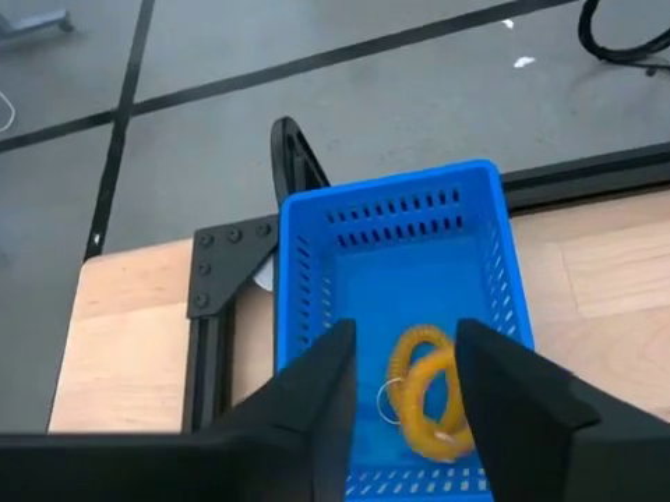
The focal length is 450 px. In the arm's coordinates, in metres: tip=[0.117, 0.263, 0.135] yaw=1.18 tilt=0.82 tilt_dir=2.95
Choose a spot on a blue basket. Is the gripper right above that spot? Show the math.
Blue basket: pixel (316, 265)
Going straight down, the gripper lands at: (438, 407)
Offset right in the picture ≈ -0.062 m
Offset up in the picture ≈ 0.076 m
Picture right, in the arm's axes = (cos(yaw), sin(yaw)) = (cos(1.18), sin(1.18)) = (0.381, 0.925)
Picture up, in the arm's axes = (-sin(yaw), cos(yaw)) = (-0.925, 0.381)
Move = offset right × picture right + offset up × picture up = -0.062 × (0.381, 0.925) + 0.076 × (-0.925, 0.381) = (-0.094, -0.028) m
Target = tip + move = (0.117, 0.263) + (-0.094, -0.028) = (0.023, 0.235) m
Length of the move = √((-0.094)² + (-0.028)²) = 0.098 m
Lined up (within 0.02 m)? 0.098 ≥ 0.02, so no
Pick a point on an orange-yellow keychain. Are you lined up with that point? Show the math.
Orange-yellow keychain: pixel (425, 398)
Going straight down, the gripper lands at: (438, 407)
Offset right in the picture ≈ -0.007 m
Offset up in the picture ≈ 0.006 m
Picture right, in the arm's axes = (cos(yaw), sin(yaw)) = (cos(1.18), sin(1.18)) = (0.381, 0.925)
Picture up, in the arm's axes = (-sin(yaw), cos(yaw)) = (-0.925, 0.381)
Move = offset right × picture right + offset up × picture up = -0.007 × (0.381, 0.925) + 0.006 × (-0.925, 0.381) = (-0.008, -0.004) m
Target = tip + move = (0.117, 0.263) + (-0.008, -0.004) = (0.109, 0.259) m
Length of the move = √((-0.008)² + (-0.004)²) = 0.009 m
Lined up (within 0.02 m)? 0.009 < 0.02, so yes
